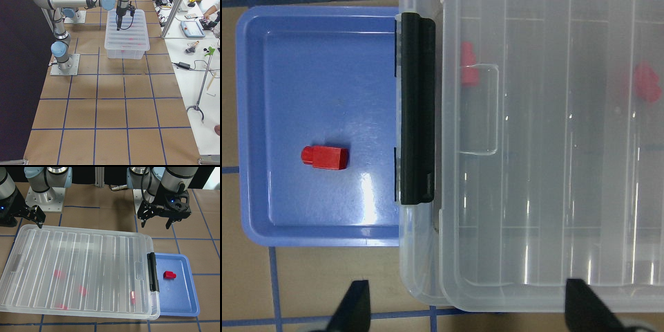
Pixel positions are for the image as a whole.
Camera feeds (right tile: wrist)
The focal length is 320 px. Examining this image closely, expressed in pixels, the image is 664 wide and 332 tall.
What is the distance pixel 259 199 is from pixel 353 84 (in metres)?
0.218

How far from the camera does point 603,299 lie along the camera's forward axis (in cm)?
32.2

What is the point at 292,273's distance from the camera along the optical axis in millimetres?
486

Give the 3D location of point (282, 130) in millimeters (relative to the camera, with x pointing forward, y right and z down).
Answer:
(471, -241, -51)

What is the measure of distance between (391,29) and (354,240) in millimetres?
308

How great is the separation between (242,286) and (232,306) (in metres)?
0.038

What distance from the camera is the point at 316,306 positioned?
1.609 feet

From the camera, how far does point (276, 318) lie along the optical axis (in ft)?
1.609

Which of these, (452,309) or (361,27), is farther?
(452,309)

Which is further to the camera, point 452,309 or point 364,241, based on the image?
point 452,309

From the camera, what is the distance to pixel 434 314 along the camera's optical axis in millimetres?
493

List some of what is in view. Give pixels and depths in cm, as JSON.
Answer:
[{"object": "black latch bar", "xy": [417, 111], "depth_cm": 30.5}, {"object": "red block", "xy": [324, 156], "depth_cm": 45.1}]

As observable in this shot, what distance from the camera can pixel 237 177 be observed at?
0.475 metres

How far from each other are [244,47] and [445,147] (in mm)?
348

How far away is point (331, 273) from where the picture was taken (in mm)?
487

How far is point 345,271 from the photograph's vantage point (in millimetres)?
487

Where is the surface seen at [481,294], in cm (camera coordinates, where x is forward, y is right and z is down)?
(32.2, 3.6, 13.0)
